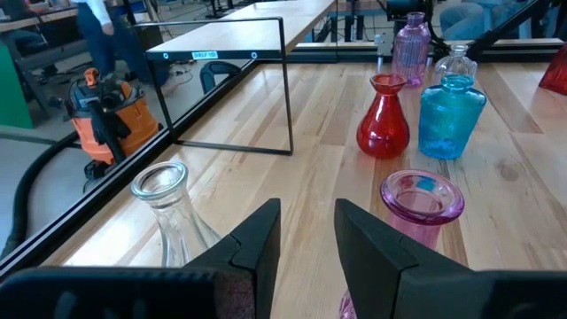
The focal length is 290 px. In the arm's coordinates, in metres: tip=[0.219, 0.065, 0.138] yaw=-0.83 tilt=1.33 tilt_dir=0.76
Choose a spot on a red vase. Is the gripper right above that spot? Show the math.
Red vase: pixel (383, 133)
Spot straight below the gripper: below the image
Error right in the image ≈ 0.103 m
Error up in the image ≈ 0.243 m
Image right, in the arm's axes = (cos(yaw), sin(yaw)) = (cos(-0.83), sin(-0.83)) = (0.675, -0.738)
Image up, in the arm's axes = (-sin(yaw), cos(yaw)) = (0.738, 0.675)
Move = error right * image right + error up * image up = 0.103 * (0.675, -0.738) + 0.243 * (0.738, 0.675) = (0.249, 0.088) m
Target = tip + move = (0.219, 0.065) + (0.249, 0.088) = (0.468, 0.153) m
Length of the move = sqrt(0.249^2 + 0.088^2) = 0.264 m
Lined up (within 0.02 m)? 0.264 >= 0.02, so no
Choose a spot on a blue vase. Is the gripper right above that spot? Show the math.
Blue vase: pixel (454, 102)
Spot straight below the gripper: below the image
Error right in the image ≈ 0.180 m
Error up in the image ≈ 0.232 m
Image right, in the arm's axes = (cos(yaw), sin(yaw)) = (cos(-0.83), sin(-0.83)) = (0.675, -0.738)
Image up, in the arm's axes = (-sin(yaw), cos(yaw)) = (0.738, 0.675)
Move = error right * image right + error up * image up = 0.180 * (0.675, -0.738) + 0.232 * (0.738, 0.675) = (0.293, 0.024) m
Target = tip + move = (0.219, 0.065) + (0.293, 0.024) = (0.512, 0.089) m
Length of the move = sqrt(0.293^2 + 0.024^2) = 0.294 m
Lined up (within 0.02 m)? 0.294 >= 0.02, so no
